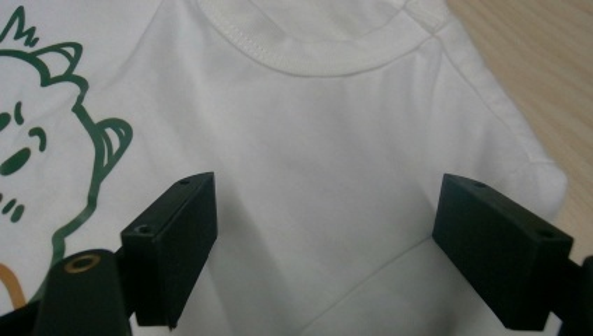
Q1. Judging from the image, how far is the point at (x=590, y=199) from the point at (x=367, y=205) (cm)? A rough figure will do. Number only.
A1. 8

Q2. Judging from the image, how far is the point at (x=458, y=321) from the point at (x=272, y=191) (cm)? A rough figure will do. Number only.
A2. 7

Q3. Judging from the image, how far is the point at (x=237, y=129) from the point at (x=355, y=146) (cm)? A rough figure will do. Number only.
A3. 5

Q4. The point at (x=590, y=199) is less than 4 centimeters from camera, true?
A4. No.

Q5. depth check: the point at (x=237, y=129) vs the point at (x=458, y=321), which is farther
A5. point at (x=237, y=129)

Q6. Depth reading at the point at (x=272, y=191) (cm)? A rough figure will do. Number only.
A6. 11

